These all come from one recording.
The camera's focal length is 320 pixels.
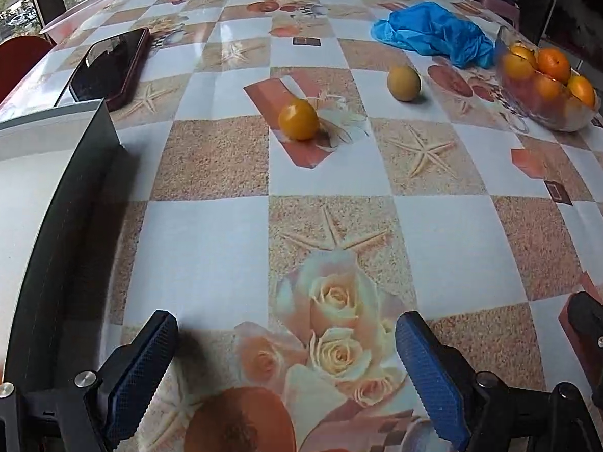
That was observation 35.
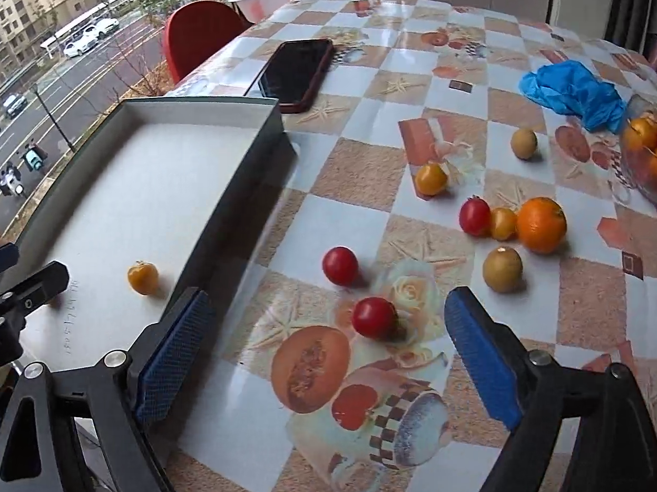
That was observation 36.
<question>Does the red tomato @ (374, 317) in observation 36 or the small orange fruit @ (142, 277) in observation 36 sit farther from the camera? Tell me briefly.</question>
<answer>Probably the small orange fruit.</answer>
